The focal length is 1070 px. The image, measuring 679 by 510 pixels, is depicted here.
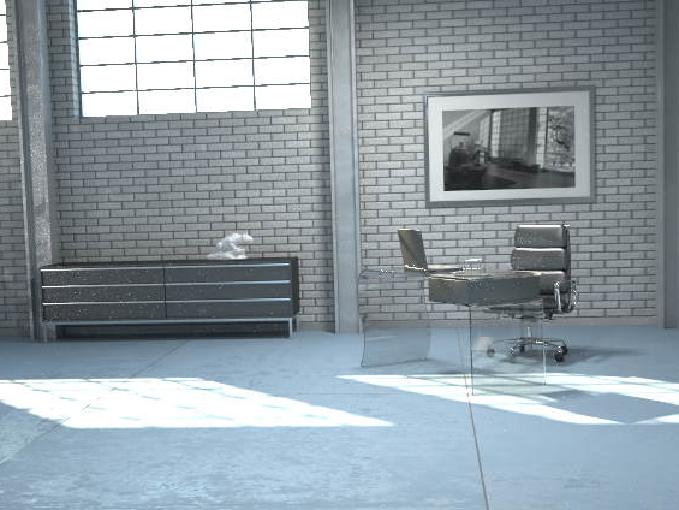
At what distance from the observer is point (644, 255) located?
9453mm

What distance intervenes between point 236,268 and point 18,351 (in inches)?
77.5

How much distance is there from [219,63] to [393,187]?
6.51 feet

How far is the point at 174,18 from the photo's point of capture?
32.4ft

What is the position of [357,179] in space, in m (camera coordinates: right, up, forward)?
(0.16, 0.65, 9.33)

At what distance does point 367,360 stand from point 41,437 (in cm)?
268

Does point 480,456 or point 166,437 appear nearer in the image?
point 480,456

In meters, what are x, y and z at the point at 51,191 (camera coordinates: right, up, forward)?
(-2.62, 0.57, 9.65)

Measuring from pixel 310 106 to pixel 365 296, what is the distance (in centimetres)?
268

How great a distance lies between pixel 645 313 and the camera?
31.1 ft

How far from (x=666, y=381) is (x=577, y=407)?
99 centimetres

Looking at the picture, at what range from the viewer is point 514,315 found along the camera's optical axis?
22.0 feet

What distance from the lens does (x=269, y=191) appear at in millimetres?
9696

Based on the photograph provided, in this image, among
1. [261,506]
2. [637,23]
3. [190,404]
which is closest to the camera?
[261,506]

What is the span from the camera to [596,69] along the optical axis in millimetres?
9383

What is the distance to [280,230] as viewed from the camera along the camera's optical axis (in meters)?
9.72

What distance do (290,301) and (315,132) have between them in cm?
157

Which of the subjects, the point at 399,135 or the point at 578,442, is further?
the point at 399,135

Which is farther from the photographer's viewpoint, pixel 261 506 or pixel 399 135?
pixel 399 135

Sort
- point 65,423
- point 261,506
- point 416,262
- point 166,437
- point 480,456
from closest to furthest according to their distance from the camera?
point 261,506 < point 480,456 < point 166,437 < point 65,423 < point 416,262

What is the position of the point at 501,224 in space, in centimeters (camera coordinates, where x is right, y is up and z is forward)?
(144, 27, 954)

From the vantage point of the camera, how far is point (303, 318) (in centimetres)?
975

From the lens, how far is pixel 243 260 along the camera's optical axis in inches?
370
